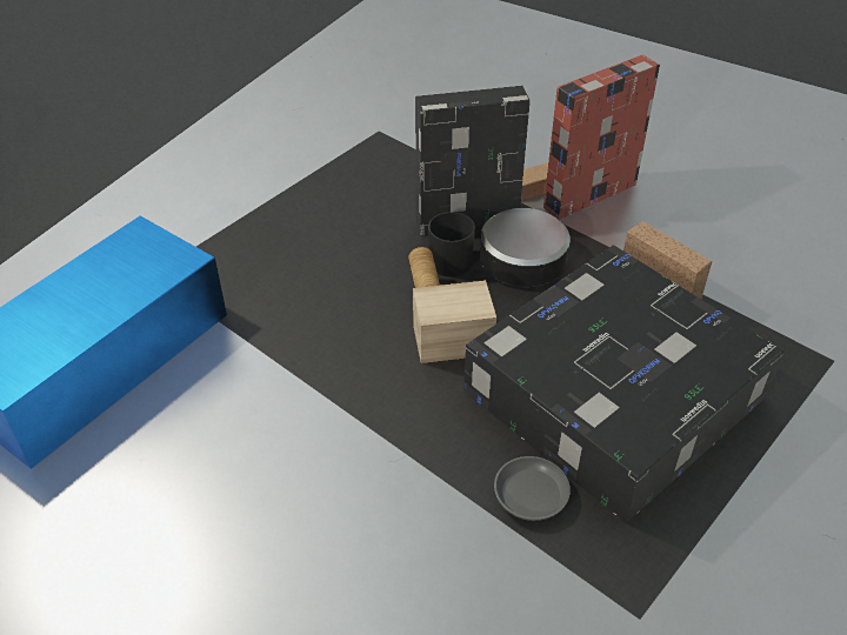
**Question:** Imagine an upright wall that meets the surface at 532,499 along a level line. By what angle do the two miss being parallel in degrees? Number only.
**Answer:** 90

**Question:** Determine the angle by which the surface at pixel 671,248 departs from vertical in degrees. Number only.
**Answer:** 89

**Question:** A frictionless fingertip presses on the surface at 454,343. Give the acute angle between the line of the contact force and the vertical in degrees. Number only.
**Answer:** 90

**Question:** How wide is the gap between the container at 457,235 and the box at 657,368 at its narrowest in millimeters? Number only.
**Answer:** 105

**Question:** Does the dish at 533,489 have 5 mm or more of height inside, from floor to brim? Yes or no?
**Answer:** yes

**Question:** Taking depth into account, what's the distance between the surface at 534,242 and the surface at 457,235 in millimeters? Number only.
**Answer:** 79

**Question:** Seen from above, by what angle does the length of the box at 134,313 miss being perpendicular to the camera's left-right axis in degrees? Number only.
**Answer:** 37

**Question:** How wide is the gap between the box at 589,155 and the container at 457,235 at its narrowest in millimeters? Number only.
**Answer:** 107

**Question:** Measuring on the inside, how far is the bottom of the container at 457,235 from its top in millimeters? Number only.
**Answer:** 41

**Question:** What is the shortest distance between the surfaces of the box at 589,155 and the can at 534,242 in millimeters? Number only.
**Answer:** 31

